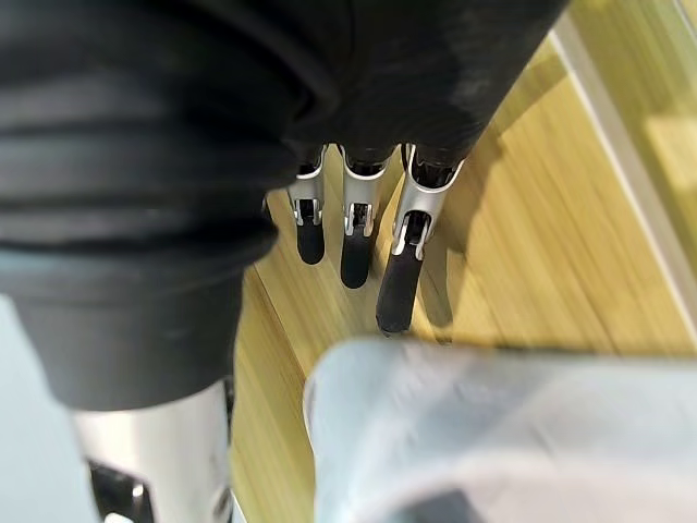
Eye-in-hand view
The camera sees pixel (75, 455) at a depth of 23cm.
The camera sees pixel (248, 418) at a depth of 25cm.
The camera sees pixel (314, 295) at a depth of 22cm.
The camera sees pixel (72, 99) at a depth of 4cm.
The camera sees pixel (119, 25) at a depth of 3cm.
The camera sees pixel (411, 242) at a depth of 13cm.
